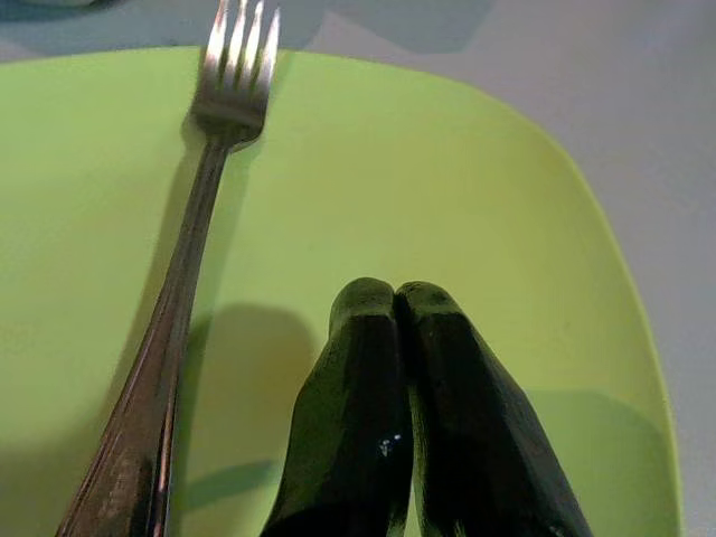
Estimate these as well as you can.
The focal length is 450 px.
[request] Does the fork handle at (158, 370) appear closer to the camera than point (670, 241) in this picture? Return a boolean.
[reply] True
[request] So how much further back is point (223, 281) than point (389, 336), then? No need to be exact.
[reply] 48mm
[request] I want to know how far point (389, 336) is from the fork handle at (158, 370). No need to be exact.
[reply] 61mm
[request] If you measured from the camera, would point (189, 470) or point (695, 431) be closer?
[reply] Point (189, 470)
